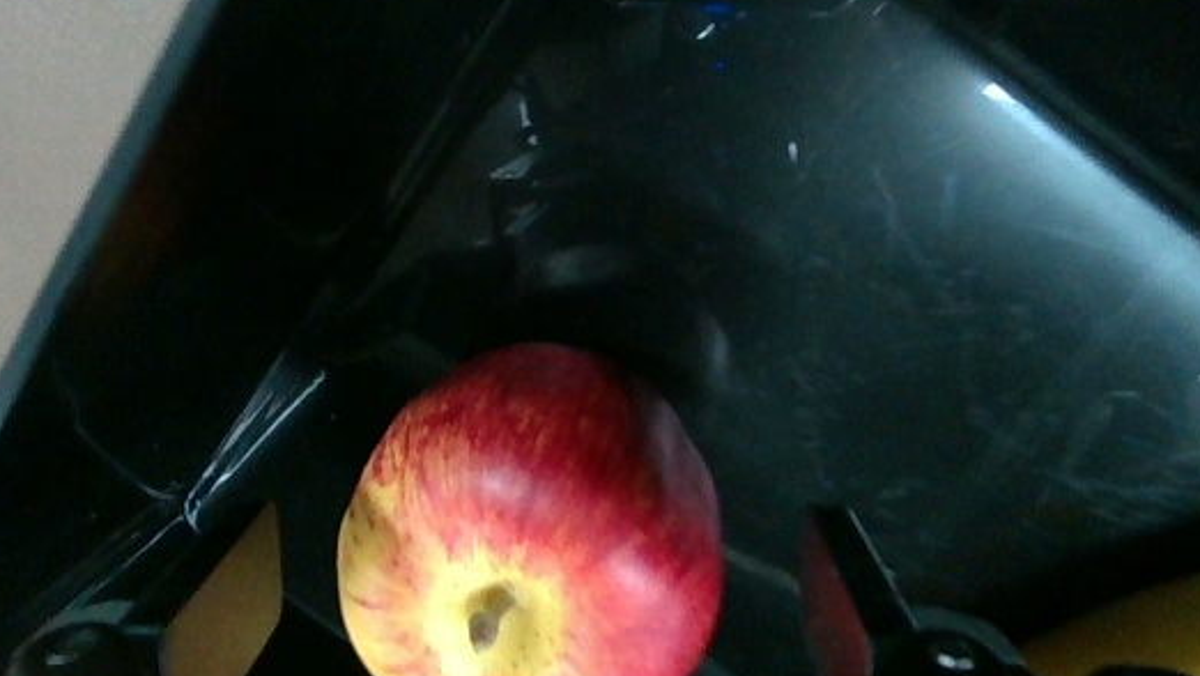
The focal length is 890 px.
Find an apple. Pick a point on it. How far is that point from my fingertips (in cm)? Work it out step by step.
Where the fingertips would meet: at (539, 551), depth ≈ 16.4 cm
Apple: at (532, 548), depth ≈ 15.0 cm
Ahead = object depth − fingertip depth = 15.0 − 16.4 = -1.4 cm
Right of the fingertips ≈ 0.0 cm
Down from the fingertips ≈ -0.6 cm
Total distance = √(ahead² + right² + down²) = √((-1.4)² + 0.0² + (-0.6)²) = 1.5 cm
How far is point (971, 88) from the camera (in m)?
0.180
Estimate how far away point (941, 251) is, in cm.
19.0
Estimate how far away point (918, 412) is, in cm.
20.0
